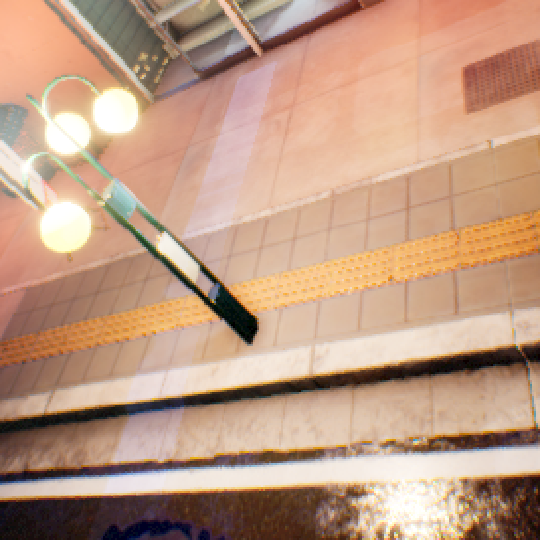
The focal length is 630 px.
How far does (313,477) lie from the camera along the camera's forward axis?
4.35 meters

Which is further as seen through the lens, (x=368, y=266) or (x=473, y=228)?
(x=368, y=266)

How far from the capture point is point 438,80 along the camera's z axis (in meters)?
5.58

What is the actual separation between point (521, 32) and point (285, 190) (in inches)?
100

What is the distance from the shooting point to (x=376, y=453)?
419 cm

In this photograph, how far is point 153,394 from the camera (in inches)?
210

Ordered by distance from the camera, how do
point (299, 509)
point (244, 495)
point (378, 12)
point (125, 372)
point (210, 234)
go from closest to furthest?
point (299, 509) → point (244, 495) → point (125, 372) → point (210, 234) → point (378, 12)

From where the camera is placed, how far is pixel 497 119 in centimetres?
488

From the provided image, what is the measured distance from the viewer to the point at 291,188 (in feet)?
19.3

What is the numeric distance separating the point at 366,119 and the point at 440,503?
131 inches

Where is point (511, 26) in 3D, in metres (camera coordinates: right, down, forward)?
(2.20, -2.22, 5.43)

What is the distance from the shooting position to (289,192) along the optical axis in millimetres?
5860

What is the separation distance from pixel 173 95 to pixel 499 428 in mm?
6573

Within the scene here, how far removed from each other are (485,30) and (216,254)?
3.27 metres

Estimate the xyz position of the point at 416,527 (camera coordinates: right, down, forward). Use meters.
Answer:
(0.79, 1.33, 3.83)

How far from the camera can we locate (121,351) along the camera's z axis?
5897 mm

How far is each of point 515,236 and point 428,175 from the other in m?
1.00

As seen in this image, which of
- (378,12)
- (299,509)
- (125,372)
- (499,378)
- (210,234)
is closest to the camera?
(499,378)

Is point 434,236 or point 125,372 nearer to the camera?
point 434,236

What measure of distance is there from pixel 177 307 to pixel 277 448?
1.69m

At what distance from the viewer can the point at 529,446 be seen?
370 cm

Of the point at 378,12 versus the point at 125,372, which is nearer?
the point at 125,372

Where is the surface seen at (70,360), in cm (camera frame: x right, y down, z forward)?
(-188, 78, 626)
